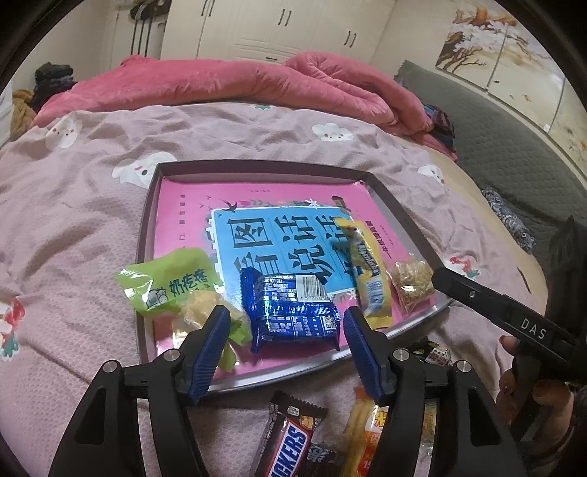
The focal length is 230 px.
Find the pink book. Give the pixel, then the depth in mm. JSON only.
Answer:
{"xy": [278, 190], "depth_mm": 274}

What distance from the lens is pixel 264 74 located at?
20.20 inches

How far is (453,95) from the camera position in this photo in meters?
1.022

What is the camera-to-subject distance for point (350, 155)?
14.32 inches

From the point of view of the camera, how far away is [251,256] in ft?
0.661

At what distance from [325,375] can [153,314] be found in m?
0.127

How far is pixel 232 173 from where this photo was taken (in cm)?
25.5

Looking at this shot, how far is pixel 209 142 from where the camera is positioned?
11.98 inches

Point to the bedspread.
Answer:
[73, 220]

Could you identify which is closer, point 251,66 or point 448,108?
point 251,66

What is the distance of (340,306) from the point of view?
191mm

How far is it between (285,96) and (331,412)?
742 mm

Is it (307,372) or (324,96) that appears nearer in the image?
(307,372)

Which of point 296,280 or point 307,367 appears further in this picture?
point 296,280

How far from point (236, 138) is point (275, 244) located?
0.219m

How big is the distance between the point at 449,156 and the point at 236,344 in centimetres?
163.6

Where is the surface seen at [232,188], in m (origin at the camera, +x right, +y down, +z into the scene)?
(-0.067, -0.075, 0.255)

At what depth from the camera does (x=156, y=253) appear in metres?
0.171

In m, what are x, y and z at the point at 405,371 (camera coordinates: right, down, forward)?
(0.040, 0.041, 0.062)
